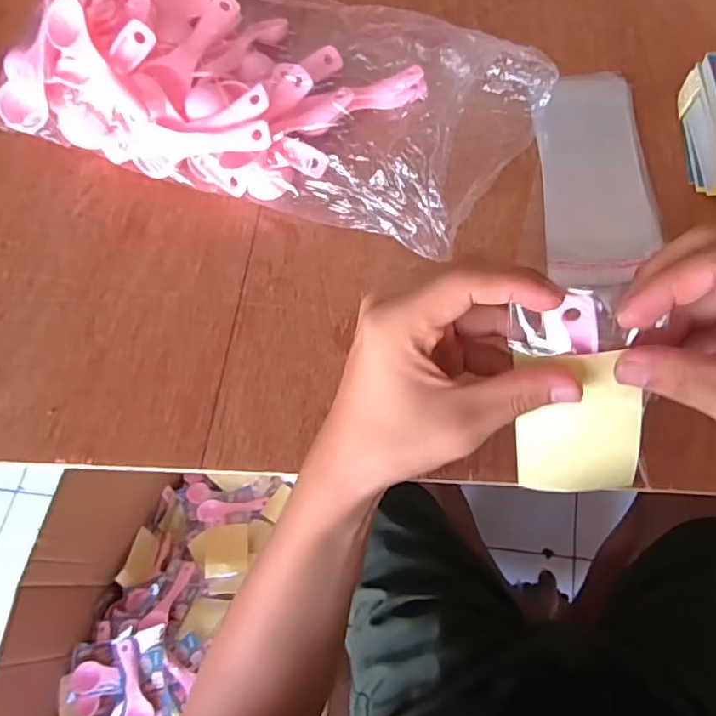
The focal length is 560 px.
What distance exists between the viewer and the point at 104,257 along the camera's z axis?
18.09 inches

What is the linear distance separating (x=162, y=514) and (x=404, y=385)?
3.224ft

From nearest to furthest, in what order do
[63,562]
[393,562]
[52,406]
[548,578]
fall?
[52,406]
[393,562]
[63,562]
[548,578]

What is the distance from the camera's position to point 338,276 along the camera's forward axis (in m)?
0.410

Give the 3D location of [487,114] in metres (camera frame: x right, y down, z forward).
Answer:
(0.109, -0.201, 0.436)

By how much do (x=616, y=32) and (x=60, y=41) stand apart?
451 mm

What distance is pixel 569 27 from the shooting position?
0.461 m

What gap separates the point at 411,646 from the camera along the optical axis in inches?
20.78

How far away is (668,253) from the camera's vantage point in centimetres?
21.8

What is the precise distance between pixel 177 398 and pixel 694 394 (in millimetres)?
318

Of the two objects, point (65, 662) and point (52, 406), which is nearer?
point (52, 406)

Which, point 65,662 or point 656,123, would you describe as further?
point 65,662

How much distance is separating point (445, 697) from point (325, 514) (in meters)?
0.297

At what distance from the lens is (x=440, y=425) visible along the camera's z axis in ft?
0.797

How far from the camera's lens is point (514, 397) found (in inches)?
9.38

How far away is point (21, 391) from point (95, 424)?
0.207 feet

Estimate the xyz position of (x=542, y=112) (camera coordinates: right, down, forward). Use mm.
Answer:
(150, -197, 417)

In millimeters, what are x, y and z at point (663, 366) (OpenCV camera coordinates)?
(131, 3, 219)

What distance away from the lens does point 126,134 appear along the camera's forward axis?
461 mm

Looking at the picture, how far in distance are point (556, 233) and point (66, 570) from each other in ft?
2.791

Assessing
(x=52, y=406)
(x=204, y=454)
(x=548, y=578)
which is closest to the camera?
(x=204, y=454)

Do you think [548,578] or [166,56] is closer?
[166,56]

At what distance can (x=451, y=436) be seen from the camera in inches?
9.60
